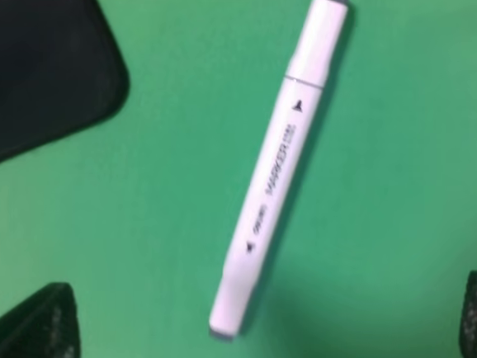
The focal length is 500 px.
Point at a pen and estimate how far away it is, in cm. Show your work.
Location: (305, 77)
Edges: (259, 156), (294, 168)
Span in pixels = √((294 - 259)² + (168 - 156)²) = 37 px
True span ≈ 1.5 cm
Depth = focal length × true span / span in pixels = 500 × 1.5 / 37 = 20.3 cm
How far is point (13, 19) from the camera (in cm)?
20.8
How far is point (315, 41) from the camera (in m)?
0.197
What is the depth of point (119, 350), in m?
0.237
